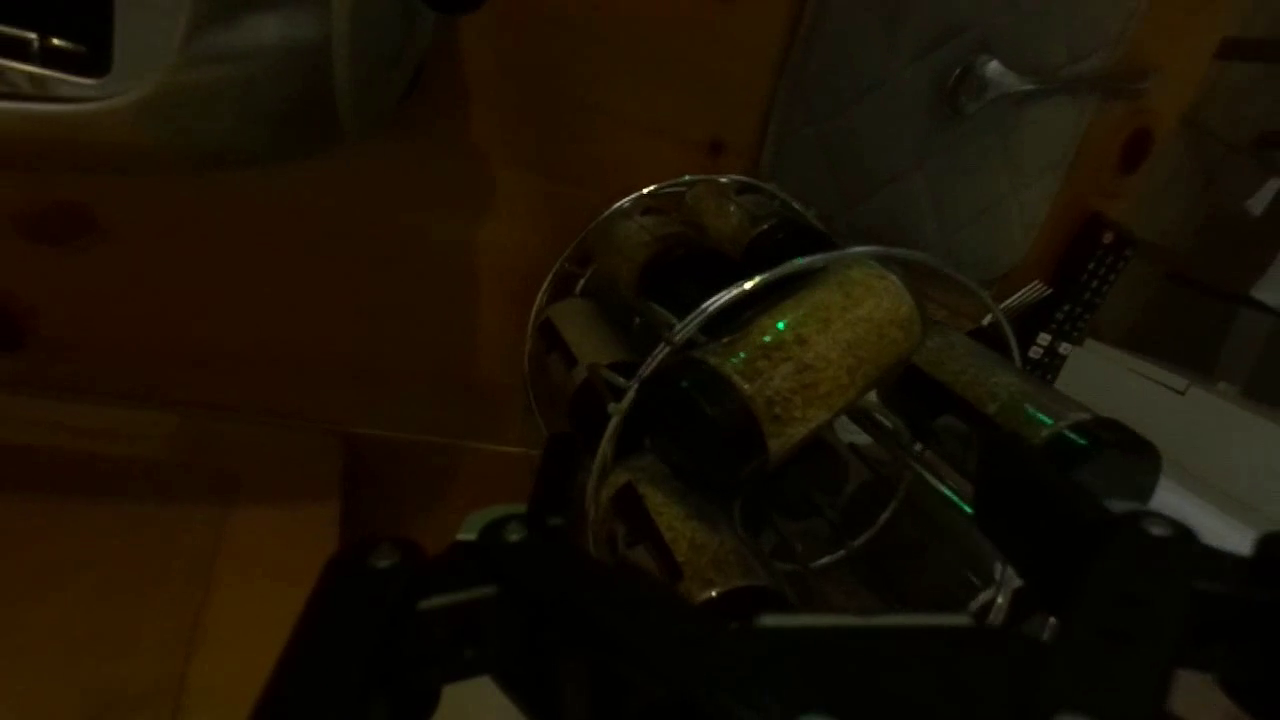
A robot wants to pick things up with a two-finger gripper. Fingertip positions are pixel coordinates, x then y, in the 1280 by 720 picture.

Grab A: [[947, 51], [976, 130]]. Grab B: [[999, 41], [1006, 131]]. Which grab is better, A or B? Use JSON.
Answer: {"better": "A", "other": "slips"}

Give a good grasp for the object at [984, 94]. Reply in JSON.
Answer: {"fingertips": [[972, 34], [982, 124]]}

